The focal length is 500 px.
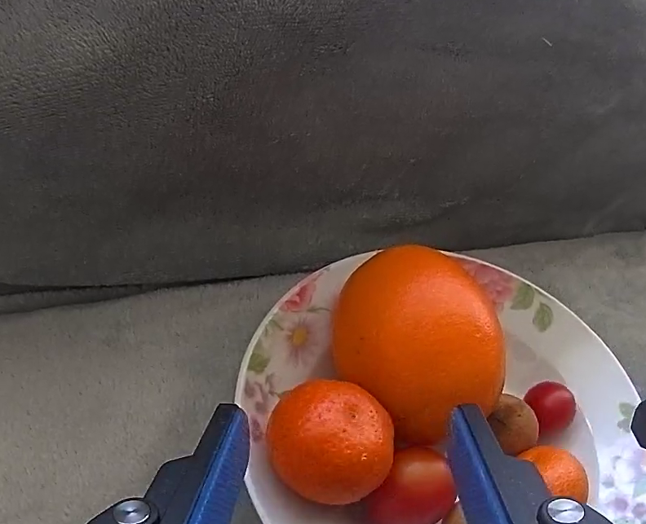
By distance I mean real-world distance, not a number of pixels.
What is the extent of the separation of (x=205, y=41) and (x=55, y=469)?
0.524 feet

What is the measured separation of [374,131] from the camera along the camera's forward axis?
211 millimetres

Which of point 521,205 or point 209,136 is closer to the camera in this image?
point 209,136

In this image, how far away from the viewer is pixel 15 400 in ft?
0.563

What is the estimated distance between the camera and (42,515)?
5.64 inches

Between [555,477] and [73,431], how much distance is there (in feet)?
0.600

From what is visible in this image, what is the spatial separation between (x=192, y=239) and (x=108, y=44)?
0.103 metres

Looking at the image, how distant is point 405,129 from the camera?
0.217 metres

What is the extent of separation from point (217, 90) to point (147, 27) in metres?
0.036

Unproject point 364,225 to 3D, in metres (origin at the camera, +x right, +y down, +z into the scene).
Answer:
(0.021, -0.019, 0.259)

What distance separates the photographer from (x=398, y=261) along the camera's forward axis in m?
0.180

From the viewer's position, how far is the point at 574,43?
205mm

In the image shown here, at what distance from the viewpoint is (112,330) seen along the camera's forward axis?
0.207 metres

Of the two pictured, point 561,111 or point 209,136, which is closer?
point 209,136

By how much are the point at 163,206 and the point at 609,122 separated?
249mm

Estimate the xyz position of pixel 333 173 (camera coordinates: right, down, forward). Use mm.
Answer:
(4, -39, 223)

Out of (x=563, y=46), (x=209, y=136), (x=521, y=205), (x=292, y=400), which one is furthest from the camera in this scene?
(x=521, y=205)

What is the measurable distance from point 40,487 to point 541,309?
23.7 centimetres

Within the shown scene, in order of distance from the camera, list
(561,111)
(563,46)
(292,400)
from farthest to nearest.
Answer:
(561,111) > (563,46) > (292,400)

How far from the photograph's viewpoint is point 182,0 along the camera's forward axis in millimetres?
132

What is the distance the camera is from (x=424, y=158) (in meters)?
0.236

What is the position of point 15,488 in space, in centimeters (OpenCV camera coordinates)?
(-11.5, 8.2, 14.7)
